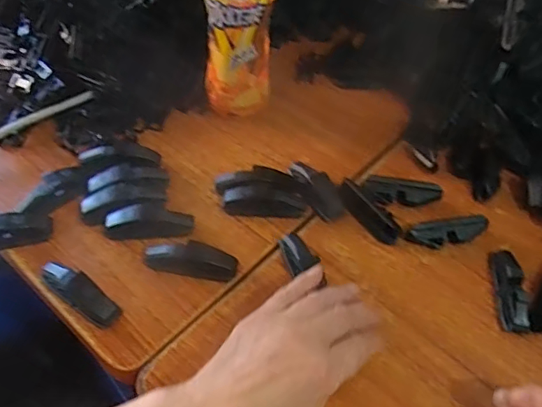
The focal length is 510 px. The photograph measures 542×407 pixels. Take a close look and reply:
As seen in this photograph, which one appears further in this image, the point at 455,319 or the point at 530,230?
the point at 530,230

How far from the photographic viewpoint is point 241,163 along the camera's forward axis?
502 millimetres

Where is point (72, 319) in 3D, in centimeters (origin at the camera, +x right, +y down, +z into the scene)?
(-14.8, 8.7, 37.8)

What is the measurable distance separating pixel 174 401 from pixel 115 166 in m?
0.235

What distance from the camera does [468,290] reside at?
0.419 meters

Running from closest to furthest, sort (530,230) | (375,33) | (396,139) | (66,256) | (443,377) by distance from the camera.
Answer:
(443,377) → (66,256) → (530,230) → (396,139) → (375,33)

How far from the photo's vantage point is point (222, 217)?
45.1cm

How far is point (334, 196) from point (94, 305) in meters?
0.221

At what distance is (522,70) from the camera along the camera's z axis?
21.28 inches

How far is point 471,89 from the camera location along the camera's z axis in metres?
0.551

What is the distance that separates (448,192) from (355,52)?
23.6cm

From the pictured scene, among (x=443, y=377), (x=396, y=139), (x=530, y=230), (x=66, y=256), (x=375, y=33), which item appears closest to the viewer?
(x=443, y=377)

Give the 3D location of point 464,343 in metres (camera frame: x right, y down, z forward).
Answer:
(0.149, 0.108, 0.392)

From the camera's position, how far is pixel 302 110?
21.92 inches

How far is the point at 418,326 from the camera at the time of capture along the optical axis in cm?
39.6

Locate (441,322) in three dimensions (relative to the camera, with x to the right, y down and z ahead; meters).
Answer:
(0.134, 0.094, 0.401)

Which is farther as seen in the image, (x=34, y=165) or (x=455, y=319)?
(x=34, y=165)

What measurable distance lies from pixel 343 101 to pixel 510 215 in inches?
8.40

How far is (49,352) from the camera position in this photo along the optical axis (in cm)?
82.3

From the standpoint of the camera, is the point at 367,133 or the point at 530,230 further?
the point at 367,133

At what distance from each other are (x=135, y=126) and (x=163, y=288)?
196 millimetres

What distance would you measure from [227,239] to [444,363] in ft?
0.647

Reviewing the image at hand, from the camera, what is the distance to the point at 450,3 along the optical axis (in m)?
0.594
